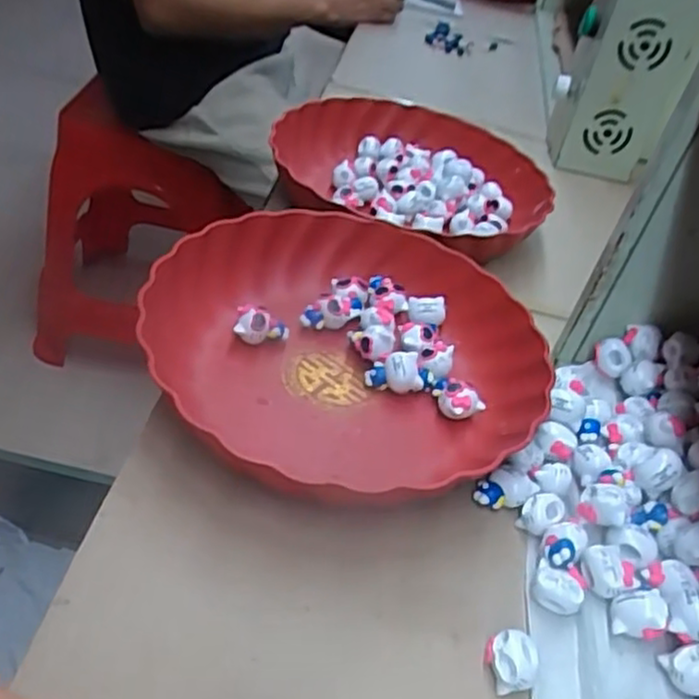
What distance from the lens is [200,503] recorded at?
0.372 m

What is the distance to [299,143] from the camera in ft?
2.228

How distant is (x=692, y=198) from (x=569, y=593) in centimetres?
23.8

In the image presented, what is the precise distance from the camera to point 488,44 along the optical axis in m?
1.061

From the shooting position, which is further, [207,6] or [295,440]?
[207,6]

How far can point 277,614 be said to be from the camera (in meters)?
0.337

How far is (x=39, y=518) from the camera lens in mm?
1029

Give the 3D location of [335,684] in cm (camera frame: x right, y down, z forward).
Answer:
(-0.6, 14.7, 31.7)

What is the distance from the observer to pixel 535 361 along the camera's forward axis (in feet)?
1.483

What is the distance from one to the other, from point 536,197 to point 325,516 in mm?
406

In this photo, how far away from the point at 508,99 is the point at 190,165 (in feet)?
1.666

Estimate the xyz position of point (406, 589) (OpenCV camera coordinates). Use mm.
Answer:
(28, 119, 359)

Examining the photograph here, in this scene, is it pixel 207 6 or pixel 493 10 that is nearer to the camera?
pixel 207 6

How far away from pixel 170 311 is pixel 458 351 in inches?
7.89

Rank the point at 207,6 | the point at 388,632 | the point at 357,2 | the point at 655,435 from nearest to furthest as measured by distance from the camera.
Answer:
the point at 388,632 < the point at 655,435 < the point at 207,6 < the point at 357,2

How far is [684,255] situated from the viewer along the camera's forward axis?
447mm

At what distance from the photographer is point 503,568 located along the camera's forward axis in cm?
38.7

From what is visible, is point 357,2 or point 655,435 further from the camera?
point 357,2

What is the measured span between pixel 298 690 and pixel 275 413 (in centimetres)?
16.5

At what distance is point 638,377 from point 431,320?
14.1cm

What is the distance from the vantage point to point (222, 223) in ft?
1.587

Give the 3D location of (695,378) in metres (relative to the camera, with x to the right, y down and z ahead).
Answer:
(0.208, 0.017, 0.433)

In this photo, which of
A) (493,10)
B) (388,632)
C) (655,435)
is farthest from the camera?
(493,10)
